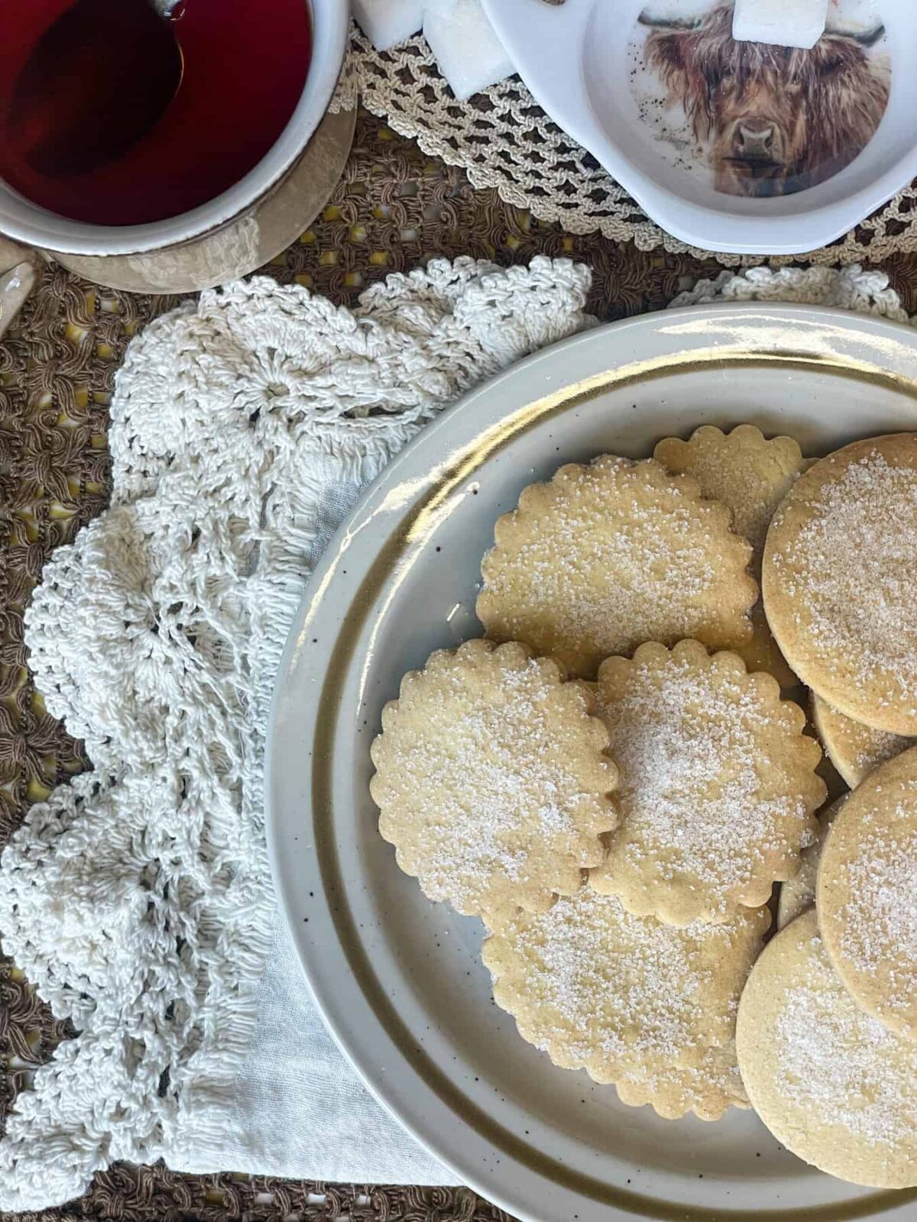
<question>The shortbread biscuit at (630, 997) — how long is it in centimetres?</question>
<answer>6.0 centimeters.</answer>
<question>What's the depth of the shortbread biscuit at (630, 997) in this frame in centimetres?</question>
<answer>36.5 centimeters.</answer>
